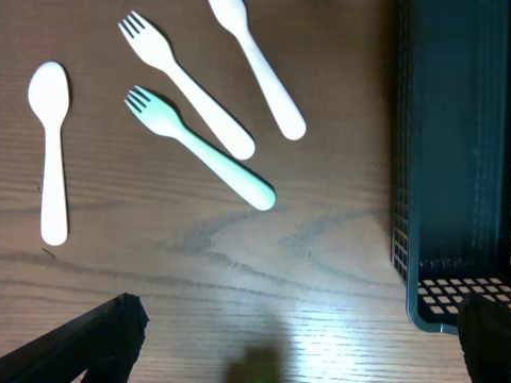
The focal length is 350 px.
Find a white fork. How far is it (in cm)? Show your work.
Pixel: (147, 40)
Opposite edges: (125, 18), (252, 153)
Apparent span = sqrt((252 - 125)^2 + (153 - 18)^2) = 185 px
Physical span: about 15.9 cm
Depth = focal length * physical span / apparent span = 350 * 15.9 / 185 = 30.1 cm
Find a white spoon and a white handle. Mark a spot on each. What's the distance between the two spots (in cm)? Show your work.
White spoon: at (47, 90), depth: about 29.6 cm
White handle: at (54, 212), depth: about 30.8 cm
Gap across the image: about 10.6 cm
Depth gap = 30.8 - 29.6 = 1.2 cm
Total distance = sqrt(gap across the image^2 + depth gap^2) = sqrt(10.6^2 + 1.2^2) = 10.7 cm
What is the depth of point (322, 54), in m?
0.30
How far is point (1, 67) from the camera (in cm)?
29.6
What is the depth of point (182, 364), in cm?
32.5
